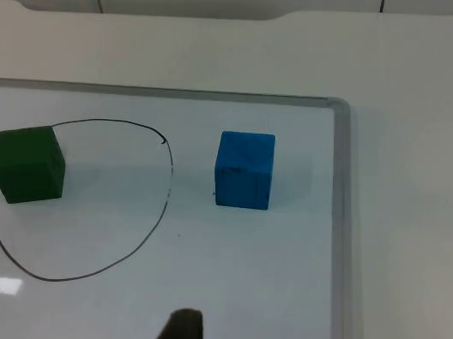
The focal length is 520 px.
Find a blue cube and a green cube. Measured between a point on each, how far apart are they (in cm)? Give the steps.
Blue cube: pixel (244, 169), depth ≈ 44.1 cm
Green cube: pixel (28, 164), depth ≈ 45.6 cm
Gap across the image ≈ 18.7 cm
Depth gap = 45.6 − 44.1 = 1.5 cm
Total distance = √(gap across the image² + depth gap²) = √(18.7² + 1.5²) = 18.8 cm
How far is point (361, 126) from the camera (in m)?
0.55
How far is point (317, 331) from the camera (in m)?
0.40
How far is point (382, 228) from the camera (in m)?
0.46
